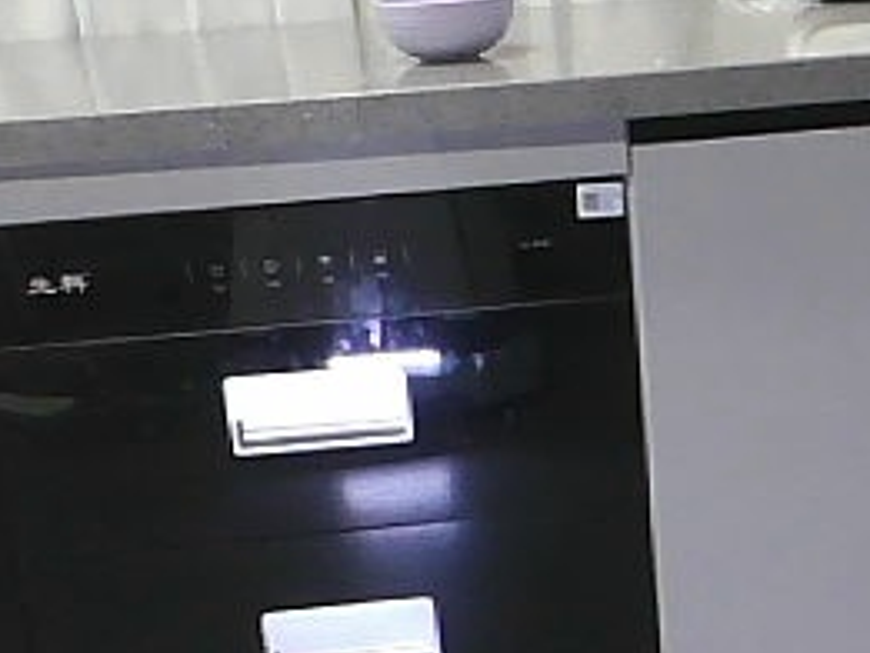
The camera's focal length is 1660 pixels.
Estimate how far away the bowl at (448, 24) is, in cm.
150.3
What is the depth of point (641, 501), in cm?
156.9
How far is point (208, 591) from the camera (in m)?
1.568
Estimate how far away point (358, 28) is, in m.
1.852
